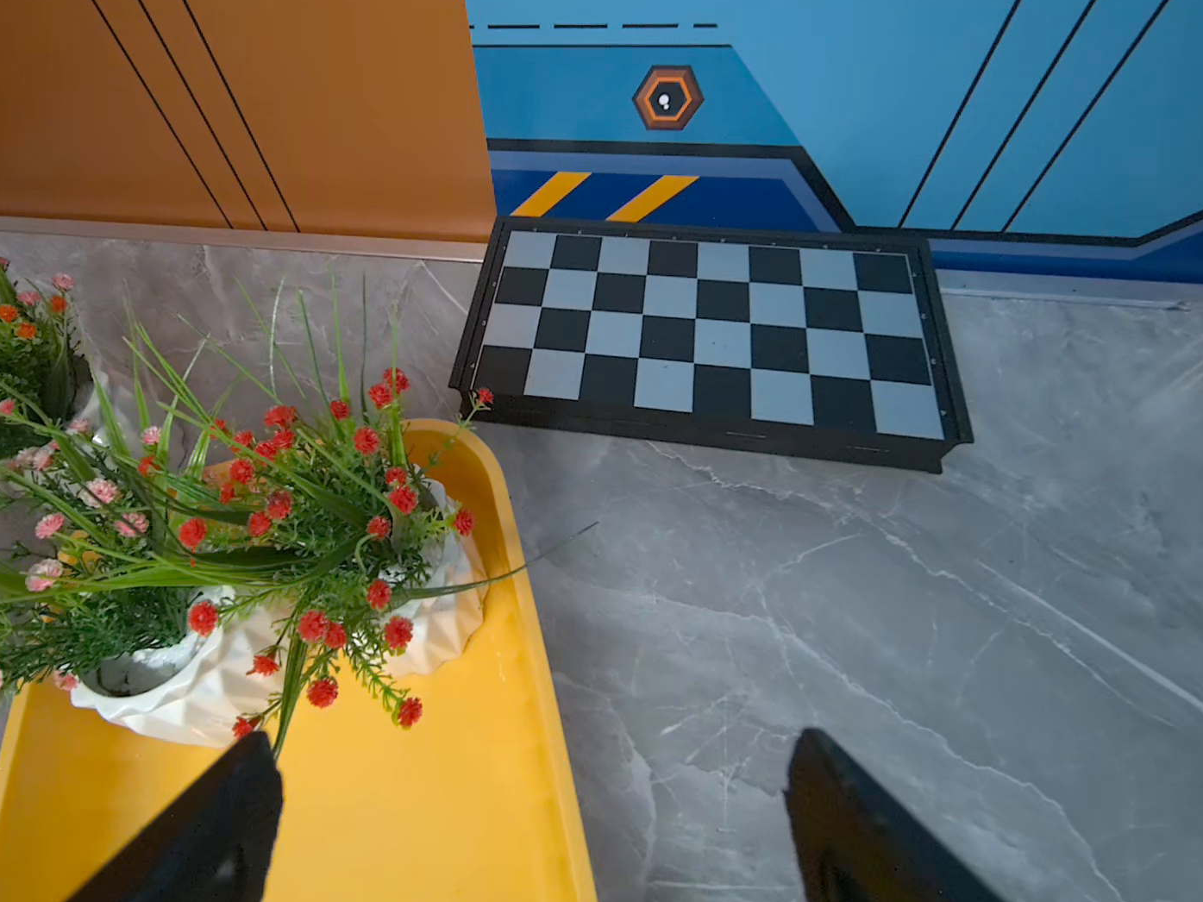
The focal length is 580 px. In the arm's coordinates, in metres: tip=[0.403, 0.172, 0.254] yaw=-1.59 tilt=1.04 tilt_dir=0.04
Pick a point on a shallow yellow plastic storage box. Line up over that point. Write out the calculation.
Shallow yellow plastic storage box: pixel (431, 858)
Spot straight below the gripper: (573, 806)
Gap right in the picture ≈ -0.073 m
Gap up in the picture ≈ -0.019 m
Picture right, in the arm's axes = (cos(yaw), sin(yaw)) = (cos(-1.59), sin(-1.59)) = (-0.019, -1.000)
Picture up, in the arm's axes = (-sin(yaw), cos(yaw)) = (1.000, -0.019)
Move = gap right × picture right + gap up × picture up = -0.073 × (-0.019, -1.000) + (-0.019) × (1.000, -0.019) = (-0.018, 0.073) m
New position = tip + move = (0.403, 0.172) + (-0.018, 0.073) = (0.385, 0.245) m
Length of the move = √((-0.018)² + 0.073²) = 0.075 m
Already lined up (within 0.02 m)? 0.075 ≥ 0.02, so no
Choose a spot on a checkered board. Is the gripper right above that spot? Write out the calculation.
Checkered board: pixel (748, 341)
Spot straight below the gripper: (573, 806)
Gap right in the picture ≈ 0.120 m
Gap up in the picture ≈ 0.248 m
Picture right, in the arm's axes = (cos(yaw), sin(yaw)) = (cos(-1.59), sin(-1.59)) = (-0.019, -1.000)
Picture up, in the arm's axes = (-sin(yaw), cos(yaw)) = (1.000, -0.019)
Move = gap right × picture right + gap up × picture up = 0.120 × (-0.019, -1.000) + 0.248 × (1.000, -0.019) = (0.246, -0.125) m
New position = tip + move = (0.403, 0.172) + (0.246, -0.125) = (0.649, 0.047) m
Length of the move = √(0.246² + (-0.125)²) = 0.276 m
Lined up (within 0.02 m)? 0.276 ≥ 0.02, so no
